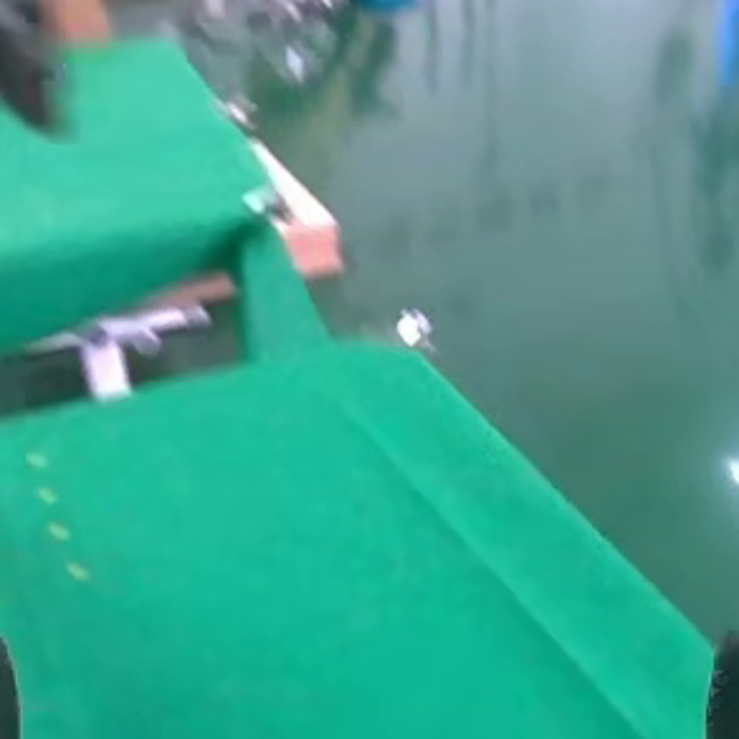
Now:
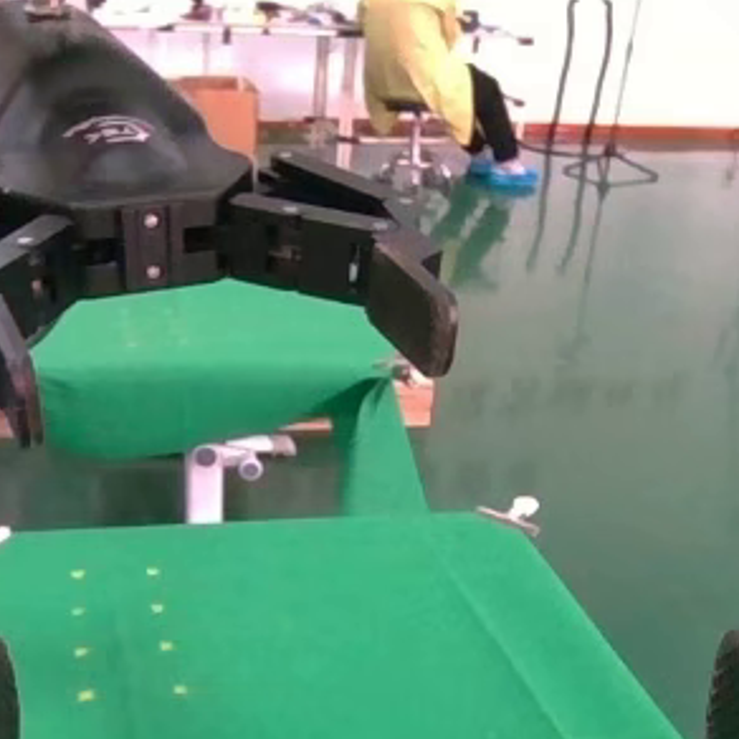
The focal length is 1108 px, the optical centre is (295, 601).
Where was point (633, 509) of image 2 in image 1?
[565, 315]
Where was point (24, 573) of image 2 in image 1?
out of view
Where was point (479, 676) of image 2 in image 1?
[387, 506]
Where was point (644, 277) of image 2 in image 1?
[549, 71]
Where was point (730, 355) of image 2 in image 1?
[646, 138]
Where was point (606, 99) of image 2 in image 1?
out of view
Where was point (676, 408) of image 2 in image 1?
[597, 203]
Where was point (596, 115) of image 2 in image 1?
out of view
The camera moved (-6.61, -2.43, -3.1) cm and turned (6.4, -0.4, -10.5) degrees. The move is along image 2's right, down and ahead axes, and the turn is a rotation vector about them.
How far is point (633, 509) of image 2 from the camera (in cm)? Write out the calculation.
Match in image 1: (565, 315)
Lens distortion: small
Corrected for the turn = (565, 315) rotated by (-6.4, 0.4, 10.5) degrees = (603, 496)
Shift in x = 603 − 633 = -30 px
Pixels from centre = 603 − 295 = 308 px
Depth = (focal length × move right − pixels from centre × move ahead) / shift = (1108 × (-6.61) − 308 × (-3.1)) / (-30) = (-7323.88 − (-954.8)) / (-30) = -6369.08 / (-30) = 212.3 cm
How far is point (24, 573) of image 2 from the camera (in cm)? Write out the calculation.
Match in image 1: out of view, so can't triangulate
Depth ≈ 97.1 cm
